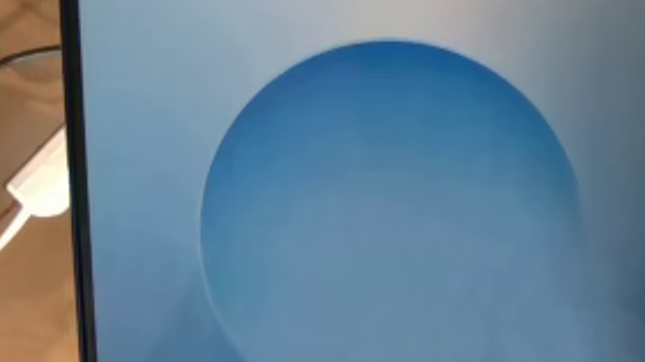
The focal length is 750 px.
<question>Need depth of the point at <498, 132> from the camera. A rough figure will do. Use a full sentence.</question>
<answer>Measured from the camera, the point at <498, 132> is 3 inches away.</answer>
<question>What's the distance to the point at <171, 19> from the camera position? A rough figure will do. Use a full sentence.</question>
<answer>Along the camera's viewing axis, the point at <171, 19> is 3 inches out.</answer>
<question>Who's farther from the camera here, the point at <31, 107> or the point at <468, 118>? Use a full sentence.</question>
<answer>Of the point at <31, 107> and the point at <468, 118>, the one sitting further away is the point at <31, 107>.</answer>
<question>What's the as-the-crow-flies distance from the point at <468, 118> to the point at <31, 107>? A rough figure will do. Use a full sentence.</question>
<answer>From the point at <468, 118> to the point at <31, 107> it is 18 inches.</answer>
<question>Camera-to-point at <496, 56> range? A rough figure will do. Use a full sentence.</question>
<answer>From the viewpoint of this photo, the point at <496, 56> is 3 inches away.</answer>
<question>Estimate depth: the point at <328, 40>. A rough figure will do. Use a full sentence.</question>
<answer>Looking through the camera, the point at <328, 40> is about 3 inches away.</answer>
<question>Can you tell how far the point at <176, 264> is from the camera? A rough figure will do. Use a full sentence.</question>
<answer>From the viewpoint of this photo, the point at <176, 264> is 4 inches away.</answer>
